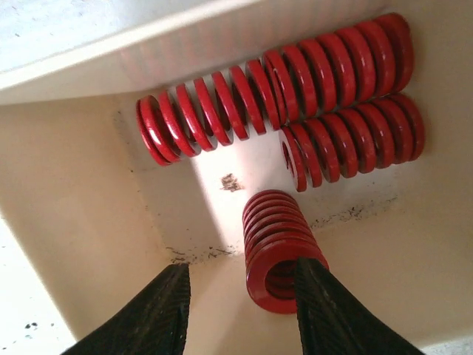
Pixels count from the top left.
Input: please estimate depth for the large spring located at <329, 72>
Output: 101 millimetres
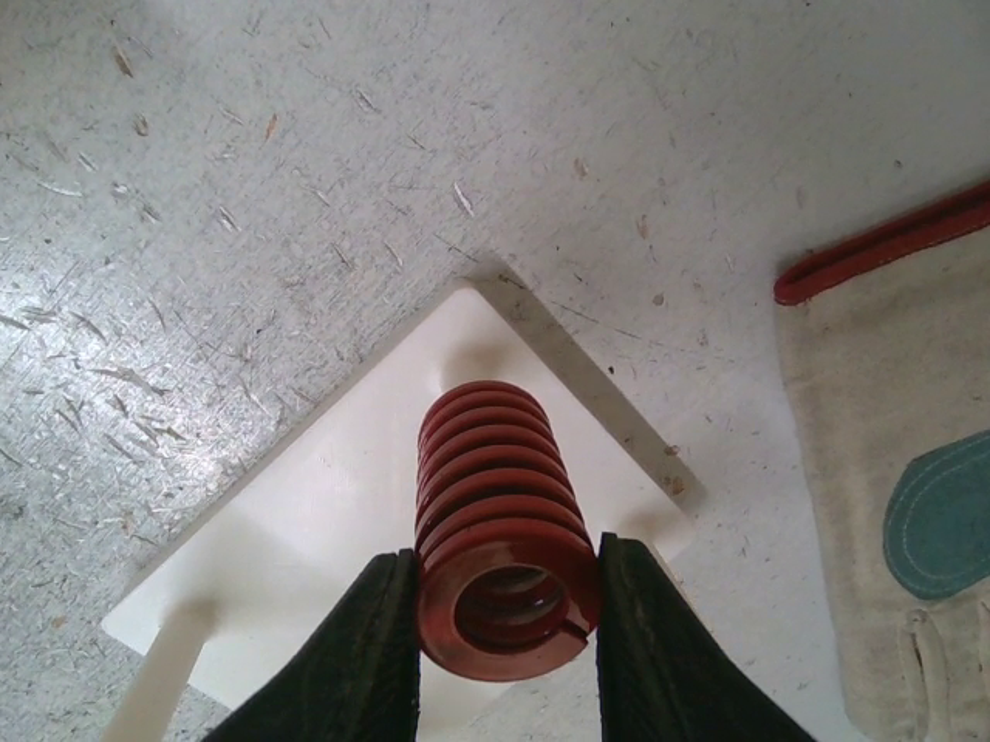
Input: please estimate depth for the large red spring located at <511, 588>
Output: 97 millimetres
